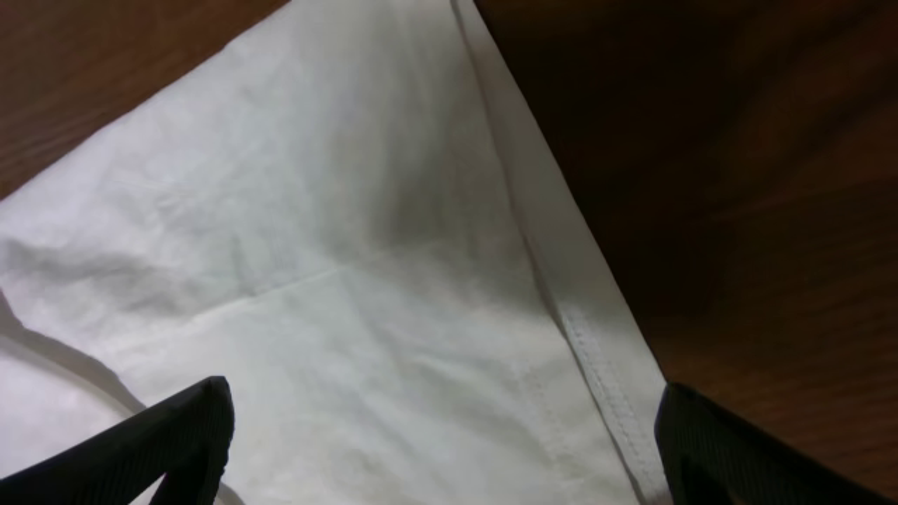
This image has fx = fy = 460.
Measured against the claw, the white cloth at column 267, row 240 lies left.
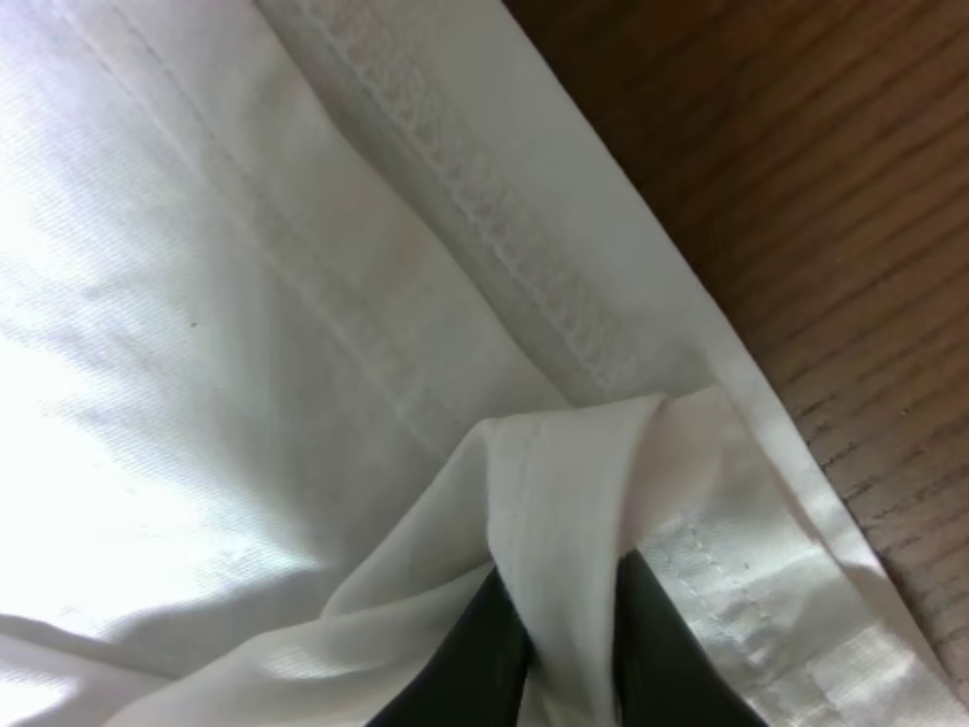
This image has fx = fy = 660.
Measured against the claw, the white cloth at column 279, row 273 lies left.
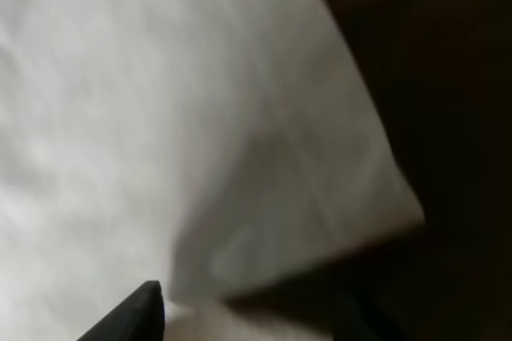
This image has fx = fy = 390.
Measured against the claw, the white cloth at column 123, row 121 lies left.
